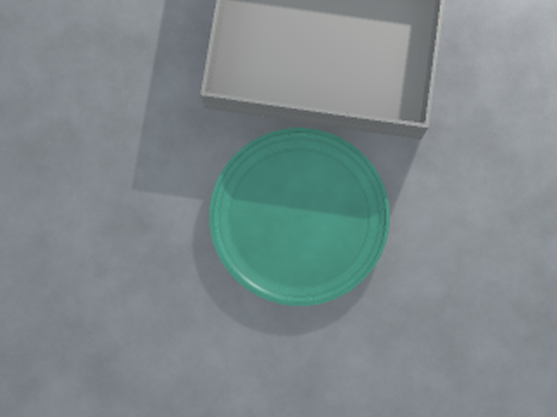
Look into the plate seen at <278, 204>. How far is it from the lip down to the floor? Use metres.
0.010
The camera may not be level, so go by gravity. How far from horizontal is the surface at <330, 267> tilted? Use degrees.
1
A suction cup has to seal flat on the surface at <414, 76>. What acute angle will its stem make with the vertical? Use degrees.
1
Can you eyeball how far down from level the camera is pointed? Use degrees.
80
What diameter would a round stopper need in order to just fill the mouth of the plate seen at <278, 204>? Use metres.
0.168
